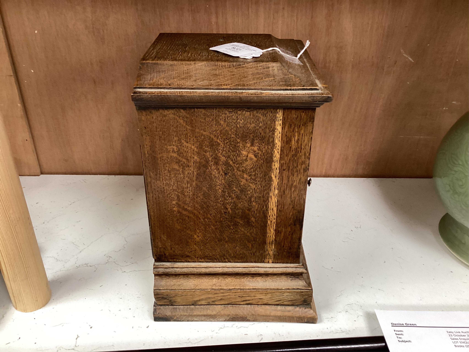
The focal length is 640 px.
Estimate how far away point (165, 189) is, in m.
0.618
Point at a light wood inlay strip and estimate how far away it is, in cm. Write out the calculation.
Location: (274, 190)
Opposite edges: (269, 262), (280, 109)
Size in the image = √((280 − 269)² + (262 − 109)²) = 153 px
Real size ≈ 14.9 cm
Distance from the camera = focal length × real size / size in the image = 640 × 14.9 / 153 = 62.3 cm
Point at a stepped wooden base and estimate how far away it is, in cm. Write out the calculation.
Location: (236, 312)
Opposite edges: (153, 312), (316, 314)
Size in the image = √((316 − 153)² + (314 − 312)²) = 163 px
Real size ≈ 16.8 cm
Distance from the camera = focal length × real size / size in the image = 640 × 16.8 / 163 = 66.0 cm
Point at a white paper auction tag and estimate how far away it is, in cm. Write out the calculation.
Location: (238, 50)
Opposite edges: (210, 48), (261, 52)
Size in the image = √((261 − 210)² + (52 − 48)²) = 51 px
Real size ≈ 5.1 cm
Distance from the camera = focal length × real size / size in the image = 640 × 5.1 / 51 = 64.0 cm
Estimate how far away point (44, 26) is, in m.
0.792
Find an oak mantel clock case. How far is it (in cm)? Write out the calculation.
Location: (228, 176)
Opposite edges: (221, 35), (235, 319)
Size in the image = √((235 − 221)² + (319 − 35)²) = 284 px
Real size ≈ 27.2 cm
Distance from the camera = focal length × real size / size in the image = 640 × 27.2 / 284 = 61.3 cm
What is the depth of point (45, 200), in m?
0.848
